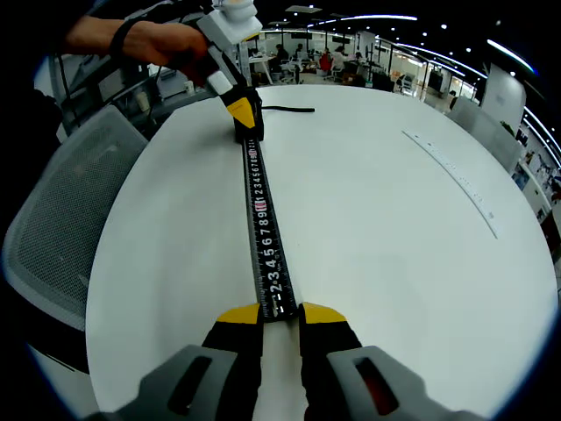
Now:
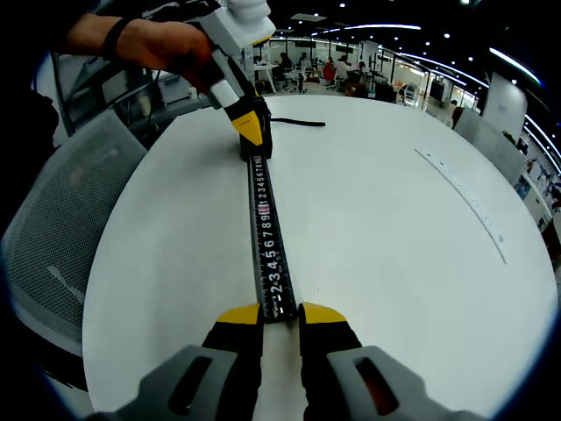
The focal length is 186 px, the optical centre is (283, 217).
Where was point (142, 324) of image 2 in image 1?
[143, 293]
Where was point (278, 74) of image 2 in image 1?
[274, 65]
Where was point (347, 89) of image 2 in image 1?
[344, 80]
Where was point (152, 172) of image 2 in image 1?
[154, 160]
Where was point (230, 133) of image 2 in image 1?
[226, 119]
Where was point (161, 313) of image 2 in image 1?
[162, 281]
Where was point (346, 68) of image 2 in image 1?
[343, 59]
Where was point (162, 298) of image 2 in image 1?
[163, 267]
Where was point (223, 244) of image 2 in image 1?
[219, 215]
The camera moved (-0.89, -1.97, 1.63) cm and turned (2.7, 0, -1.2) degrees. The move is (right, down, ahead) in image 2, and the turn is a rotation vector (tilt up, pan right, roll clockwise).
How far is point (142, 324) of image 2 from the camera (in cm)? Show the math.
Same point in image 1: (143, 293)
Lens distortion: too large to triangulate
Depth ~ 10.8 cm
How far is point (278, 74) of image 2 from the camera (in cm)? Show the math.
Same point in image 1: (274, 65)
Lens distortion: too large to triangulate
Depth ~ 359.8 cm
